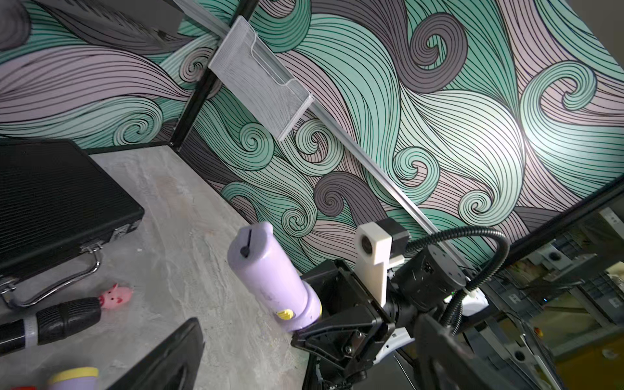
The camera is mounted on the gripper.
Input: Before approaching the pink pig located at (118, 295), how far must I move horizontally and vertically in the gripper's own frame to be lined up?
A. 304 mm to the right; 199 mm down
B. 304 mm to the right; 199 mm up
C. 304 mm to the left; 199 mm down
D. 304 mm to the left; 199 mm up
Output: C
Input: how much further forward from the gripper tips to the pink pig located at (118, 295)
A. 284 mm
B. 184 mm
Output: B
